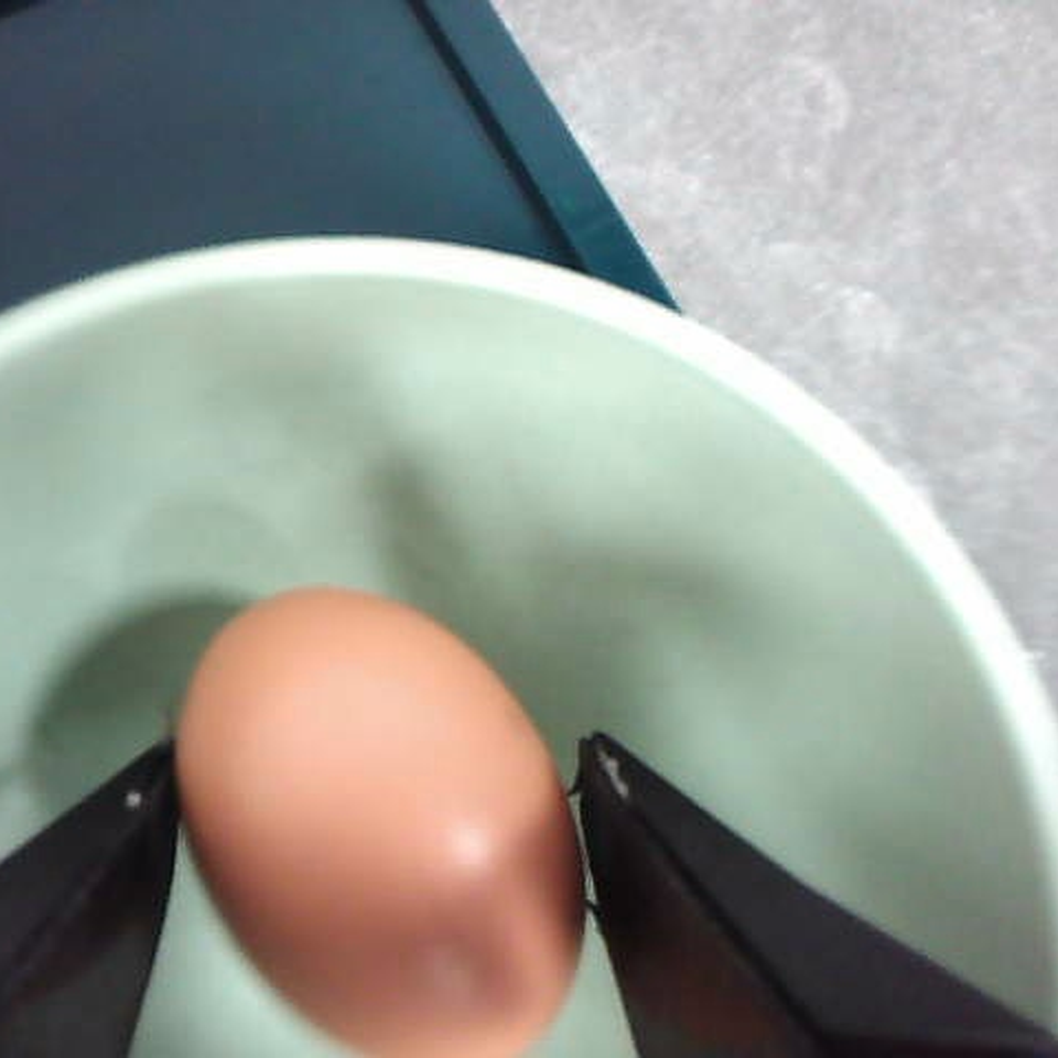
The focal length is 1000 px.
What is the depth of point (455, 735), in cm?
10.4
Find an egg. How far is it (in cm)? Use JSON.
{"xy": [375, 810], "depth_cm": 9.8}
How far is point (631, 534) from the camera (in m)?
0.12
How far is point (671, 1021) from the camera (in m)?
0.10
